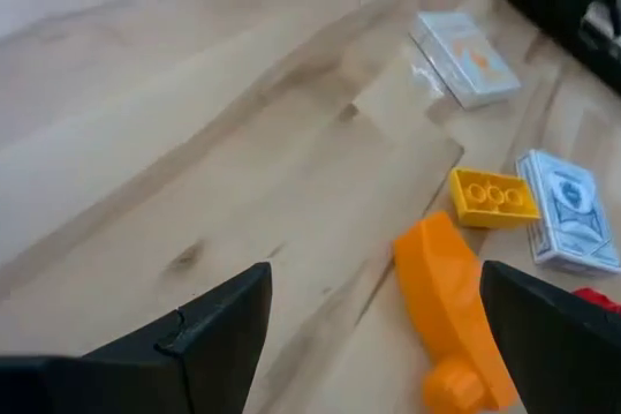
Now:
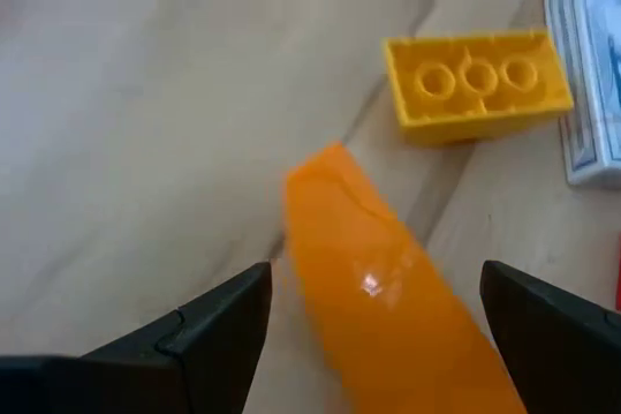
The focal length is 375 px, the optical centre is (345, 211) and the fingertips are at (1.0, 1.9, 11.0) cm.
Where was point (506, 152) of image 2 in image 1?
[502, 239]
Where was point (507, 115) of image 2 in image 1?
[510, 215]
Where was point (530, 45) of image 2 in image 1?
[518, 184]
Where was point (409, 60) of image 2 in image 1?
[464, 179]
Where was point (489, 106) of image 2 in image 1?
[500, 210]
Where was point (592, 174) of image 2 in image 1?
[548, 257]
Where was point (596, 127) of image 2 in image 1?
[549, 231]
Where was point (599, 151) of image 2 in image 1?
[552, 243]
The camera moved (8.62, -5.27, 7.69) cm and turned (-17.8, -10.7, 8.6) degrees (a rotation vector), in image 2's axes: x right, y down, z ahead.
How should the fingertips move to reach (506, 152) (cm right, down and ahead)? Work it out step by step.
In image 1: (502, 239)
Lens distortion: small
With the camera's turn undone = (502, 239) rotated by (17.8, 10.7, -8.6) degrees = (594, 84)
Parallax in x = 594 - 506 = 88 px
Pixels from centre = 594 - 345 = 249 px
Depth = (focal length × move right - pixels from centre × move ahead) / parallax = (375 × 8.62 - 249 × 7.69) / 88 = (3232.5 - 1914.81) / 88 = 1317.69 / 88 = 15.0 cm
Right of the camera = (x - centre x) × depth / focal length = (506 - 345) × 15.0 / 375 = 6.4 cm
Down from the camera = (y - centre y) × depth / focal length = (152 - 211) × 15.0 / 375 = -2.4 cm
From the fingertips = (right, down, depth) - fingertips = (6.4, -2.4, 15.0) - (1.0, 1.9, 11.0) = (5.4, -4.3, 4.0) cm
Would closing now pinch that exact spot? no
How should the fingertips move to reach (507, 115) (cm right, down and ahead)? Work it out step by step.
In image 1: (510, 215)
Lens distortion: small
With the camera's turn undone = (510, 215) rotated by (17.8, 10.7, -8.6) degrees = (605, 53)
Parallax in x = 605 - 507 = 98 px
Pixels from centre = 605 - 345 = 260 px
Depth = (focal length × move right - pixels from centre × move ahead) / parallax = (375 × 8.62 - 260 × 7.69) / 98 = (3232.5 - 1999.4) / 98 = 1233.1 / 98 = 12.6 cm
Right of the camera = (x - centre x) × depth / focal length = (507 - 345) × 12.6 / 375 = 5.4 cm
Down from the camera = (y - centre y) × depth / focal length = (115 - 211) × 12.6 / 375 = -3.2 cm
From the fingertips = (right, down, depth) - fingertips = (5.4, -3.2, 12.6) - (1.0, 1.9, 11.0) = (4.4, -5.1, 1.6) cm
Would closing now pinch that exact spot? no
